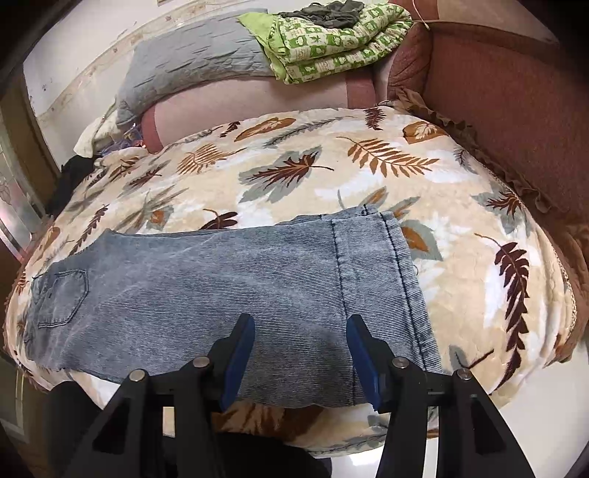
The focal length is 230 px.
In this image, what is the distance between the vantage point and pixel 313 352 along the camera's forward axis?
0.15 metres

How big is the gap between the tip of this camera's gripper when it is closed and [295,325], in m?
0.04

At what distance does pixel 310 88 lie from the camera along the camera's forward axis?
524mm

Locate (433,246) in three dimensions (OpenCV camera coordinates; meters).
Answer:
(0.142, -0.014, 0.206)

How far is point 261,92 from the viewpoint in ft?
1.73

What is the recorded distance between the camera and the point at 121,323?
179mm

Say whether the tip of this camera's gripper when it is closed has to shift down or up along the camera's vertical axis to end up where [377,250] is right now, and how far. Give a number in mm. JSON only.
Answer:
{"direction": "up", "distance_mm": 44}

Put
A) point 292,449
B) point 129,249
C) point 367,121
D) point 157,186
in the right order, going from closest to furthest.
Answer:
point 292,449, point 129,249, point 157,186, point 367,121

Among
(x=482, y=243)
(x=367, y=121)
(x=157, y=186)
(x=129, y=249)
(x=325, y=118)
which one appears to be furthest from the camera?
(x=325, y=118)

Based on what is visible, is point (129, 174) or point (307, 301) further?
point (129, 174)

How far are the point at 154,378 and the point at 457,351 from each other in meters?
0.21

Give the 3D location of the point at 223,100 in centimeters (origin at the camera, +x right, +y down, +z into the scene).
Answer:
(-23.0, -48.9, 53.7)

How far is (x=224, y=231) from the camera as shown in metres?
0.25

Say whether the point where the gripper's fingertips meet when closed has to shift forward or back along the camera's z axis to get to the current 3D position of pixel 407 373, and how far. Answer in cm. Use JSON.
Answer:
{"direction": "back", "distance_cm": 6.2}

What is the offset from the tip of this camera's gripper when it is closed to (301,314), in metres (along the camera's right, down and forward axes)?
(0.001, 0.006, 0.045)

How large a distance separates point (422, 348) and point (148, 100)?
3.018ft

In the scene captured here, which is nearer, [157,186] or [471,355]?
[471,355]

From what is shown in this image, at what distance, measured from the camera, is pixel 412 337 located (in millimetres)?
144

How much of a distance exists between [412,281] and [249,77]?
27.40 inches

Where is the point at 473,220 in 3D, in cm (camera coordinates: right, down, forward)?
(22.5, -5.0, 22.3)

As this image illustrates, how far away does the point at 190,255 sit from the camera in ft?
0.71

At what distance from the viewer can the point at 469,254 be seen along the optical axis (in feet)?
0.63

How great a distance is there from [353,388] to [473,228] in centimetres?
23.0

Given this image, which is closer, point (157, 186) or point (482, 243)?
point (482, 243)

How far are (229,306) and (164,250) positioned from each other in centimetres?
13.2

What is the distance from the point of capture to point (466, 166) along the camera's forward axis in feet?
1.01

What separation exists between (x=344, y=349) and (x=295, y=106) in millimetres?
662
